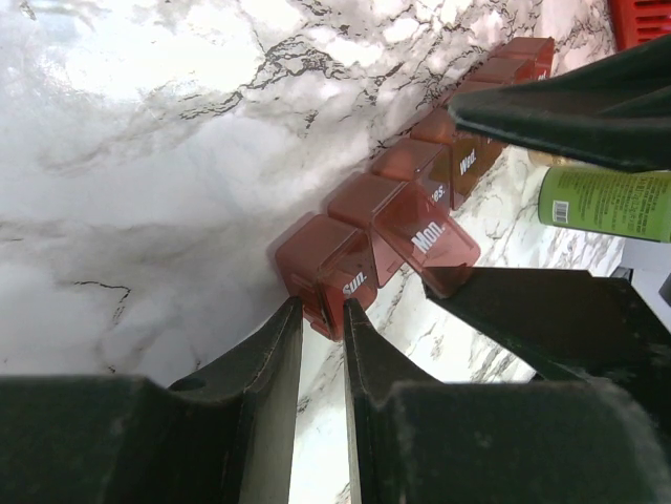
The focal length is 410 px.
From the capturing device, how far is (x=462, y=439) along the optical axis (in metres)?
0.032

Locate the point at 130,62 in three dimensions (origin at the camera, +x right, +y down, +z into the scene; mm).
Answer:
(-52, -49, 103)

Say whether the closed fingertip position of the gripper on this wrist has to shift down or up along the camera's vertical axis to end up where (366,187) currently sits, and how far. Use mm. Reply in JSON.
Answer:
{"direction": "up", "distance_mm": 45}

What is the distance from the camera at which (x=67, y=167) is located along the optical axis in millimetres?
98

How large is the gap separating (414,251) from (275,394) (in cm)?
7.8

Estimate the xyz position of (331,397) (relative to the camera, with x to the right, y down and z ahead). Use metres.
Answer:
(-0.003, 0.065, 0.191)

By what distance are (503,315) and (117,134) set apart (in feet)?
0.419

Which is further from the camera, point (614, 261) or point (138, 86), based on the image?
point (614, 261)

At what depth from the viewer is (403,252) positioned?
0.143m

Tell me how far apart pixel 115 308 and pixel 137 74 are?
0.063 m

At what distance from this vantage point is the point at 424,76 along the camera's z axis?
18.9 cm

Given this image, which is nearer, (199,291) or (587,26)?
(199,291)

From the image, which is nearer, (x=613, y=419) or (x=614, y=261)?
(x=613, y=419)

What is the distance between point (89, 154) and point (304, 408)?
0.425 ft

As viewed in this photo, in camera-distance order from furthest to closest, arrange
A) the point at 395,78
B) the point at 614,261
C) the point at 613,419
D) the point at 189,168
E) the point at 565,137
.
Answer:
the point at 614,261 > the point at 395,78 > the point at 189,168 > the point at 565,137 > the point at 613,419

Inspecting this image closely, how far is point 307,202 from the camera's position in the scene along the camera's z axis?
15.5 centimetres

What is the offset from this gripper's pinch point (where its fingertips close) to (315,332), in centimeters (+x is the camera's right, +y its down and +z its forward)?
(-0.3, 1.3, 2.4)

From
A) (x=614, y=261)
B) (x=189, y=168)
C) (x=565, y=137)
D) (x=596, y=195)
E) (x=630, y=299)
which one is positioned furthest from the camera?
(x=614, y=261)

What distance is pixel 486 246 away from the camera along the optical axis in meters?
0.278

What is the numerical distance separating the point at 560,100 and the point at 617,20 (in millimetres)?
373

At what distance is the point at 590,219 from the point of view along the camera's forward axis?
307 mm

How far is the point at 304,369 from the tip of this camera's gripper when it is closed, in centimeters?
3.9

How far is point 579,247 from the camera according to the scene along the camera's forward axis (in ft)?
1.478

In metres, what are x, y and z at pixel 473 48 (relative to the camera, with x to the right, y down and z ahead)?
(0.071, -0.109, 0.214)

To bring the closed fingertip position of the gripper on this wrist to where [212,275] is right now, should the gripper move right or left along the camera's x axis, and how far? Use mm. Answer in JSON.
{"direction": "left", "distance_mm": 34}

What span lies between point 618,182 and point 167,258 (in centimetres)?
31.1

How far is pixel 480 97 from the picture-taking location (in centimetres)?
11.1
